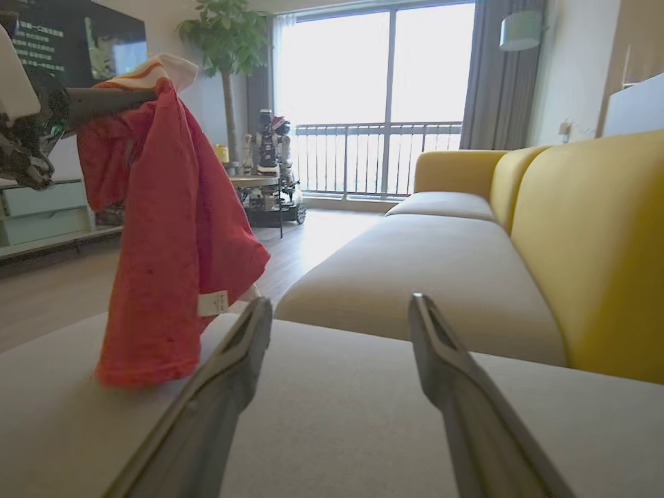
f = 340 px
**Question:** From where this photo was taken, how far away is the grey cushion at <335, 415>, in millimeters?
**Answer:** Approx. 323 mm.

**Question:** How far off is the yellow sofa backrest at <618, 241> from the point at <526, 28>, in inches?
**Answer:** Approx. 117 in.

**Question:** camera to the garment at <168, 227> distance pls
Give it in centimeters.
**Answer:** Approx. 33 cm.

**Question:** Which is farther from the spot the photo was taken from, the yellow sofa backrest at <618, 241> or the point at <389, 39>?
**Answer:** The point at <389, 39>.

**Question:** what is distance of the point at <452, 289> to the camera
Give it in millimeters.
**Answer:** Approx. 718 mm.

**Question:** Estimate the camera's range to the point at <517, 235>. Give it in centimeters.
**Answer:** Approx. 129 cm.

